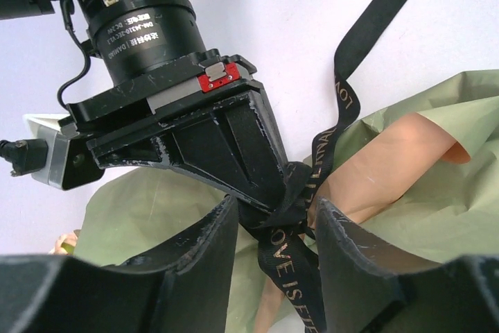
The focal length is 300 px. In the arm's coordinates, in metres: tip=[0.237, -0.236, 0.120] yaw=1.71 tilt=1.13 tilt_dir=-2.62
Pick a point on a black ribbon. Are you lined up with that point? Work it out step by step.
Black ribbon: at (288, 260)
Going straight down, the gripper lands at: (302, 202)
Gap right in the image ≈ -0.005 m
Gap up in the image ≈ -0.032 m
Image right, in the arm's axes = (cos(yaw), sin(yaw)) = (cos(1.71), sin(1.71)) = (-0.139, 0.990)
Image up, in the arm's axes = (-sin(yaw), cos(yaw)) = (-0.990, -0.139)
Move = gap right × image right + gap up × image up = -0.005 × (-0.139, 0.990) + (-0.032) × (-0.990, -0.139) = (0.032, -0.001) m
Target = tip + move = (0.237, -0.236) + (0.032, -0.001) = (0.269, -0.237) m
Length of the move = √(0.032² + (-0.001)²) = 0.032 m
Lined up (within 0.02 m)? 0.032 ≥ 0.02, so no
